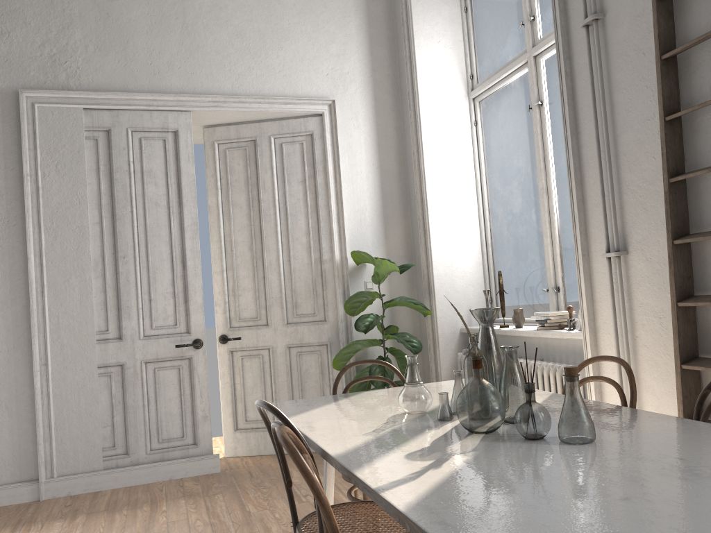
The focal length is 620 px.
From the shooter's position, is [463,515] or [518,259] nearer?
[463,515]

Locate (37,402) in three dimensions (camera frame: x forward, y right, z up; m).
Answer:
(4.35, -2.24, -0.93)

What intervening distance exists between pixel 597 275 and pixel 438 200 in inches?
81.8

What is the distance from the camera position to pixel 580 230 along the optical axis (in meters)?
3.19

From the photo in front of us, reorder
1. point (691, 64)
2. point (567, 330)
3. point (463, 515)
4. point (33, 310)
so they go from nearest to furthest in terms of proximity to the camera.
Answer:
point (463, 515), point (691, 64), point (567, 330), point (33, 310)

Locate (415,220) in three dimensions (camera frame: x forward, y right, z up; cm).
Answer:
(526, 51, 44)

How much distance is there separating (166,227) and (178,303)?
0.60 meters

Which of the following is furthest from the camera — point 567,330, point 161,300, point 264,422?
point 161,300

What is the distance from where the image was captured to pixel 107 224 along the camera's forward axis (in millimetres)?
4637

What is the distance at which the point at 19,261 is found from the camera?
14.4 feet

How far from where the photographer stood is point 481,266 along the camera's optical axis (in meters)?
5.13

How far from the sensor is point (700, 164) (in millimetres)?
2514

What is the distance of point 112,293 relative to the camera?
4611mm

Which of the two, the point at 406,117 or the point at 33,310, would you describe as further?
the point at 406,117

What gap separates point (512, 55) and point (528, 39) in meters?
0.28

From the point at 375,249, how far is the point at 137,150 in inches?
81.0

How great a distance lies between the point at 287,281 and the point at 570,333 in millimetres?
2397

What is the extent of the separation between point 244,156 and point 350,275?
1365 millimetres

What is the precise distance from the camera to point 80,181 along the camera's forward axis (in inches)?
180

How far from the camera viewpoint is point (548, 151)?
168 inches

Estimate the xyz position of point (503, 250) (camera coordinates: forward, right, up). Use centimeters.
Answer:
(490, 118, 17)

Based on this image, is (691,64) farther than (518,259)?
No

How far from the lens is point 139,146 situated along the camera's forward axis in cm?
475
